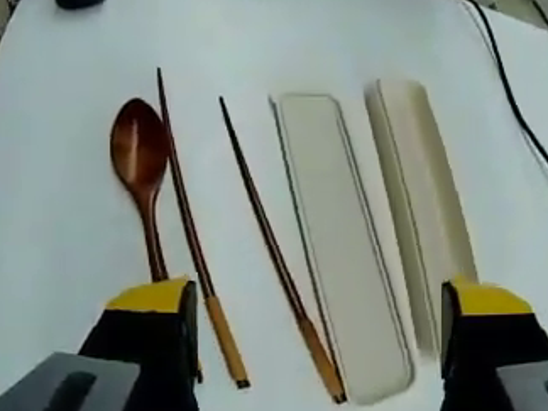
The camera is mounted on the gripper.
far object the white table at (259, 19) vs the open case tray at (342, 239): white table
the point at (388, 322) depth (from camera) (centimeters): 23.6
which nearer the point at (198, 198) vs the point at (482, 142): point at (198, 198)
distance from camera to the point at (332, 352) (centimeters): 22.2
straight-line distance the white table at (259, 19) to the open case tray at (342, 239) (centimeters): 21.1
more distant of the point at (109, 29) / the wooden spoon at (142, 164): point at (109, 29)
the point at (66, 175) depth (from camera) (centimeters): 21.4
